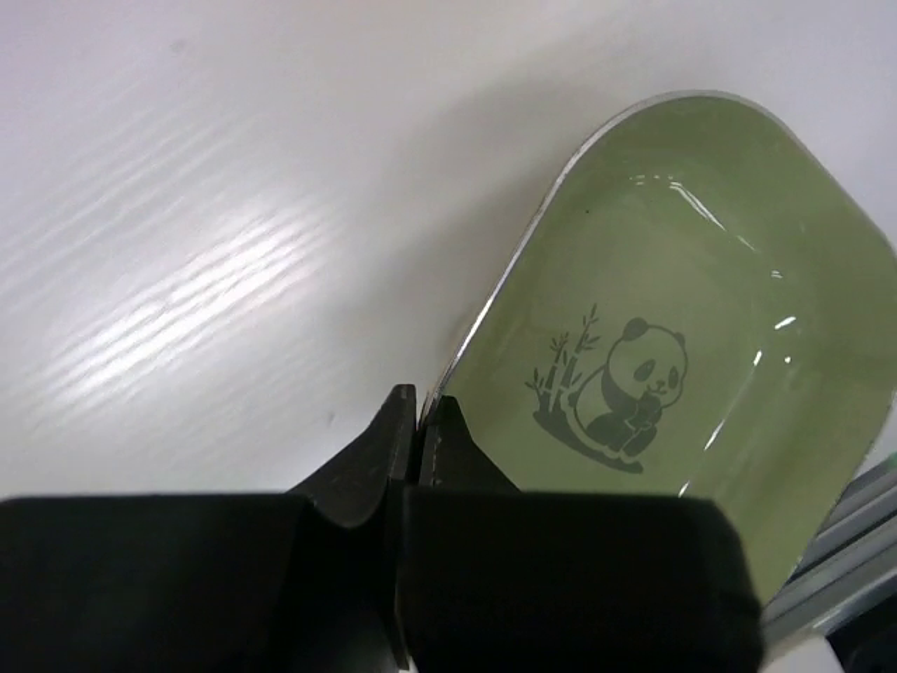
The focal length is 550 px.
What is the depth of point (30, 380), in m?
0.164
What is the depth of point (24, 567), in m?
0.031
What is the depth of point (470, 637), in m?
0.029
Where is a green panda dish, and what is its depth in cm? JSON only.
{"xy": [683, 332], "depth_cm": 18.3}
